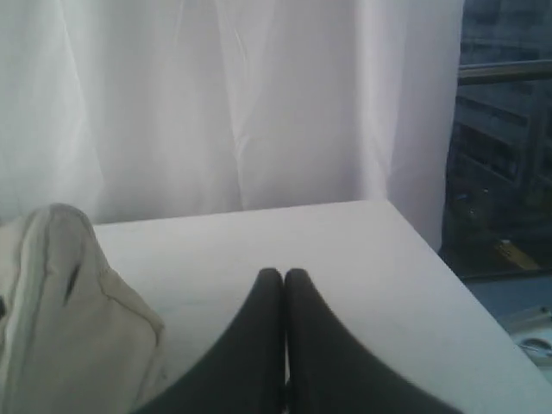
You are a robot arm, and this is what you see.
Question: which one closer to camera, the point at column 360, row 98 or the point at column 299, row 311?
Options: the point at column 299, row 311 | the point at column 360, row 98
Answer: the point at column 299, row 311

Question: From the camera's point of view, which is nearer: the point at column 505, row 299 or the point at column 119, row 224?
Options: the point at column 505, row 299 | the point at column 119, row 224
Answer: the point at column 119, row 224

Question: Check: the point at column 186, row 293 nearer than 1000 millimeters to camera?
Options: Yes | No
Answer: Yes

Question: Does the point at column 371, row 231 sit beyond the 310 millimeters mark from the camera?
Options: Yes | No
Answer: Yes

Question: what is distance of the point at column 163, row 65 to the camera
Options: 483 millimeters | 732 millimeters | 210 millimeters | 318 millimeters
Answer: 732 millimeters

